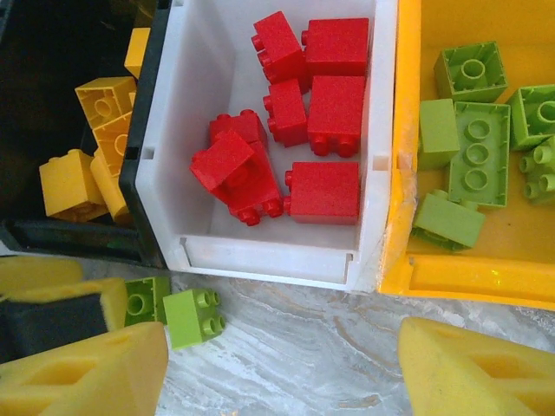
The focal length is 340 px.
Sliding the black bin at (130,184) straight sideways out of the frame, which way is the longer trip, left or right? Return JSON. -> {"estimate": "right"}
In a left-to-right mirrored copy of this picture, which half holds the part of the black bin at (130,184): right or left? Return JSON. -> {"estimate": "right"}
Would cropping away the right half of this picture keep the part of the orange bin at (469,273) in view? Return JSON. -> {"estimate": "no"}
